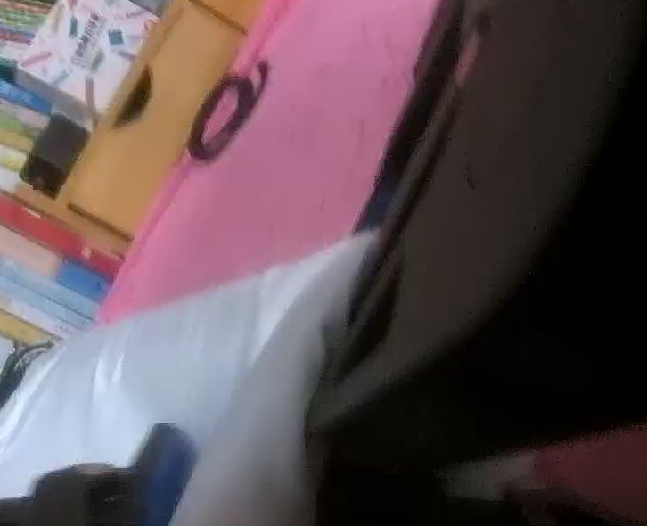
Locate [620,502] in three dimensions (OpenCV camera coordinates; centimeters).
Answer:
(5.7, 4.4, 11.0)

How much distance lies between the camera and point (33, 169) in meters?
0.549

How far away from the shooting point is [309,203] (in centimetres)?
30.8

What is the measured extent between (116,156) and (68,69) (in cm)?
9.8

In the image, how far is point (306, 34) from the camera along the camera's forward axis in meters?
0.477

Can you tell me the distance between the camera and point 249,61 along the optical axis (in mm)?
572

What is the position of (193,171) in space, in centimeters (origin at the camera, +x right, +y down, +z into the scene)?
(-10.8, -7.7, 54.4)

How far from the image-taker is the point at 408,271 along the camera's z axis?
69mm

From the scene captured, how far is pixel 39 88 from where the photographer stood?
22.63 inches

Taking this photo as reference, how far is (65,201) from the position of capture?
54.6cm

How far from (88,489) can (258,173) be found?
31.6 centimetres

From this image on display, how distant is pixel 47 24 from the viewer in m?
0.555

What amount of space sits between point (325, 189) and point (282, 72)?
0.679 feet

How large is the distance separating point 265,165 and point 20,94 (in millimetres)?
347

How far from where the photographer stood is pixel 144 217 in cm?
57.0

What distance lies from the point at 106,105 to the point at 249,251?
318 millimetres

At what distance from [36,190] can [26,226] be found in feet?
0.111

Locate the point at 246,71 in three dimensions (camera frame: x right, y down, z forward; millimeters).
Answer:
(-65, -168, 564)
